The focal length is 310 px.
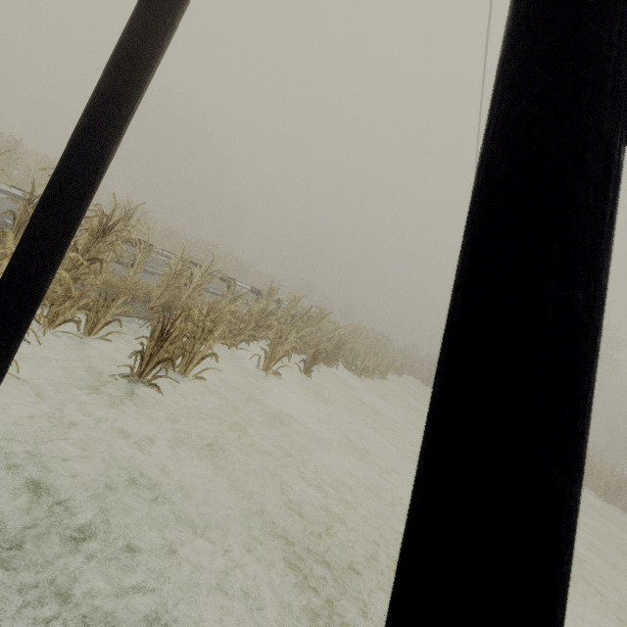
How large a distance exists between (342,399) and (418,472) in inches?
433

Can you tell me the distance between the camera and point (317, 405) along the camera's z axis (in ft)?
30.3

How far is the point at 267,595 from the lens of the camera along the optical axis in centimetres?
298

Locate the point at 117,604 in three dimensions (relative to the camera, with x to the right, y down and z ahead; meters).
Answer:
(-1.44, 2.14, 2.30)

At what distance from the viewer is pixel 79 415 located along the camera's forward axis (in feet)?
12.6

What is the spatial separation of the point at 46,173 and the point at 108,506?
18168 mm

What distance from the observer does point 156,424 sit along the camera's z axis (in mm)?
4477

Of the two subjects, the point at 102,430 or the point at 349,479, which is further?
the point at 349,479

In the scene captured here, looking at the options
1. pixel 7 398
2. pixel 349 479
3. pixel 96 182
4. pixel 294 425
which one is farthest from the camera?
pixel 294 425

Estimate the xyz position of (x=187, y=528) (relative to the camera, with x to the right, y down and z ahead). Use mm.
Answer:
(-1281, 2188, 3189)

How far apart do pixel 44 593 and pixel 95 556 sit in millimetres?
382

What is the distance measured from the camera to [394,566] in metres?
4.32

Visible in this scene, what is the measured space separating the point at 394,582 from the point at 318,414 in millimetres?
8213

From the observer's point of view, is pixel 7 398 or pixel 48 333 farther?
pixel 48 333

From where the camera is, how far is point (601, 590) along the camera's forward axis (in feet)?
23.6

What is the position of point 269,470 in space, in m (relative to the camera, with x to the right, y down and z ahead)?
(-0.68, 2.47, 4.92)

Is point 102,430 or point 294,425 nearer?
point 102,430

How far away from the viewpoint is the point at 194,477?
3.91 metres

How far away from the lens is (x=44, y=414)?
357 cm

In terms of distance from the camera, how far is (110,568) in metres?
2.49

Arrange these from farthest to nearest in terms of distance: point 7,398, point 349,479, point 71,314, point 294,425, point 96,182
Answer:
point 294,425 → point 349,479 → point 71,314 → point 7,398 → point 96,182
